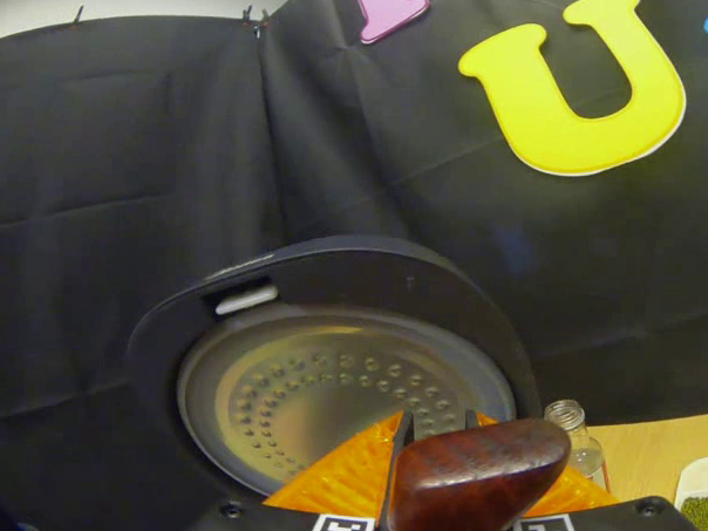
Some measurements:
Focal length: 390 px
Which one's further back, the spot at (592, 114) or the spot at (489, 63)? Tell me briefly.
The spot at (489, 63) is further.

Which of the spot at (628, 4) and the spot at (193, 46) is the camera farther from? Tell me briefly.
The farther one is the spot at (193, 46).

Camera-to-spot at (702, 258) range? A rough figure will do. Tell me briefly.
323 millimetres from the camera.

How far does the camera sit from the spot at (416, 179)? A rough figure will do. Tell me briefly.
It's roughly 587 millimetres from the lens.

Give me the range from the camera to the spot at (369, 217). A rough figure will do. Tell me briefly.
Its depth is about 621 millimetres.

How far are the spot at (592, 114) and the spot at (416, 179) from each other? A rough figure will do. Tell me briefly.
Around 299 millimetres.

